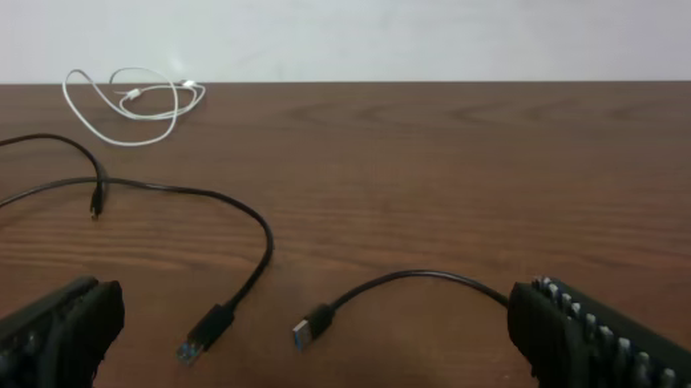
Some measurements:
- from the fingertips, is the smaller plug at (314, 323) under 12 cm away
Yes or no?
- No.
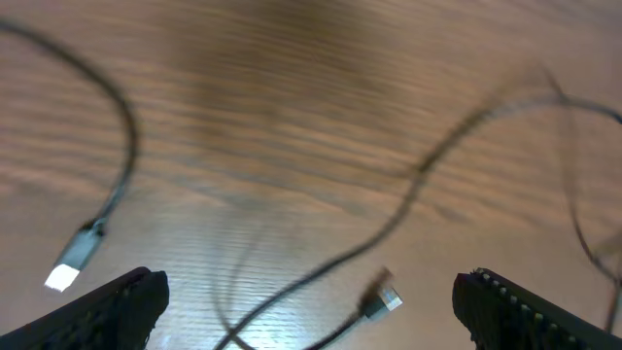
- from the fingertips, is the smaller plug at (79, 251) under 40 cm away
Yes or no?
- Yes.
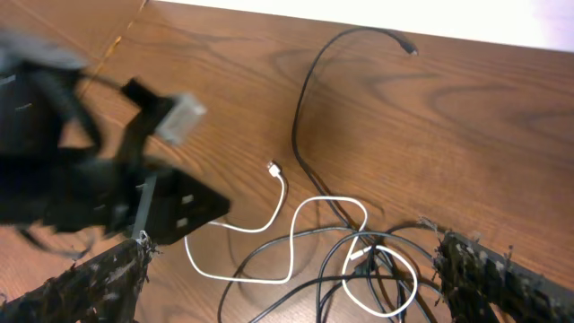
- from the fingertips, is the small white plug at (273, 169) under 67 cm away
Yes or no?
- Yes.
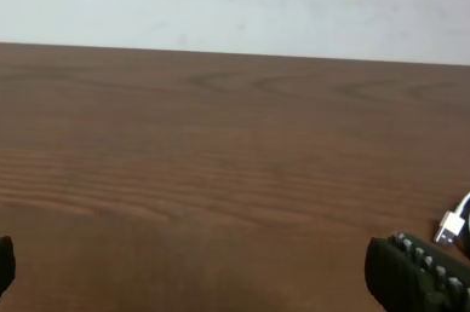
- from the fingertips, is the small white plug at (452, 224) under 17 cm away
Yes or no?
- No.
